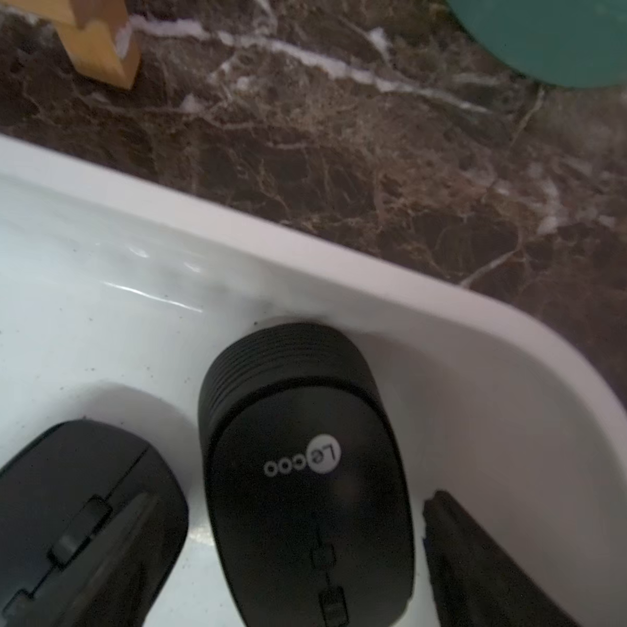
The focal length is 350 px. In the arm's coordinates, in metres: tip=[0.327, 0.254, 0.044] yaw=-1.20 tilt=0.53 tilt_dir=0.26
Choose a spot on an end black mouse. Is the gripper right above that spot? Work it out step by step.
End black mouse: at (305, 461)
Spot straight below the gripper: (290, 515)
Gap right in the picture ≈ 0.003 m
Gap up in the picture ≈ 0.014 m
Picture right, in the arm's axes = (cos(yaw), sin(yaw)) = (cos(-1.20), sin(-1.20)) = (0.362, -0.932)
Picture up, in the arm's axes = (-sin(yaw), cos(yaw)) = (0.932, 0.362)
Move = gap right * picture right + gap up * picture up = 0.003 * (0.362, -0.932) + 0.014 * (0.932, 0.362) = (0.014, 0.002) m
New position = tip + move = (0.327, 0.254) + (0.014, 0.002) = (0.341, 0.256) m
Distance to move = sqrt(0.014^2 + 0.002^2) = 0.014 m
Lined up (within 0.02 m)? 0.014 < 0.02, so yes
